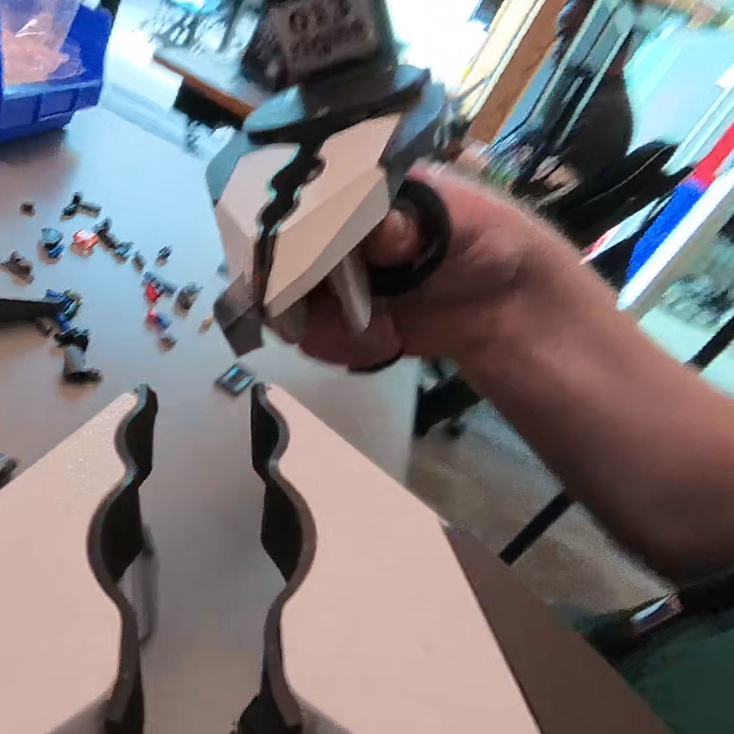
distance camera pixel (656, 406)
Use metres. I'd estimate 0.364 metres.
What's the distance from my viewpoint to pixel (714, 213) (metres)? Roughly 4.270 metres from the viewpoint.
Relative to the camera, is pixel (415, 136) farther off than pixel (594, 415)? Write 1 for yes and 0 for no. 0
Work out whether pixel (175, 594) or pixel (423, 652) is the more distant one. Pixel (175, 594) is further away.
